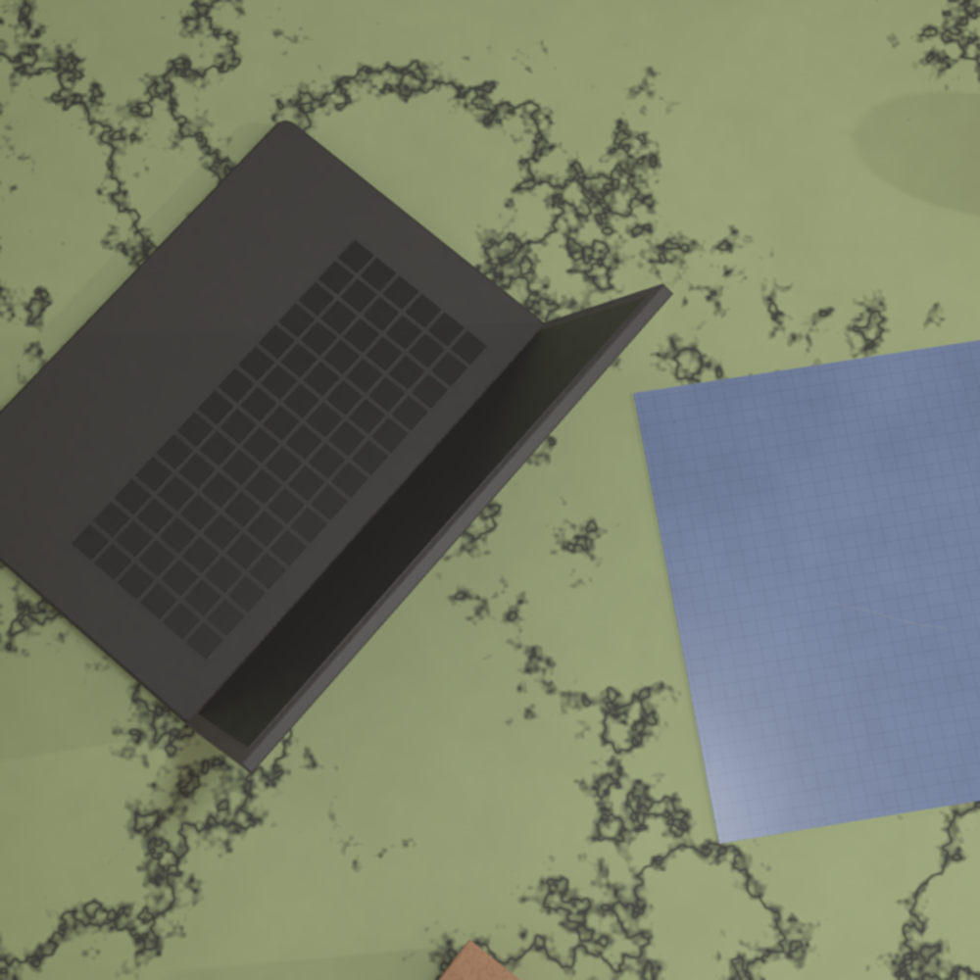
the point at (367, 584) to the laptop at pixel (279, 437) straight line ... 0.19 metres
nearer to lens (the point at (367, 584) / the point at (644, 276)) ... The point at (367, 584)
the point at (319, 432) to the point at (446, 351) straight line ... 0.10 metres
the laptop at pixel (279, 437) range from camera ... 1.21 metres
camera depth of the point at (446, 351) ... 1.23 metres
camera-to-point at (922, 971) distance ... 1.14 metres
distance the point at (922, 971) to the point at (215, 632) ... 0.47 metres
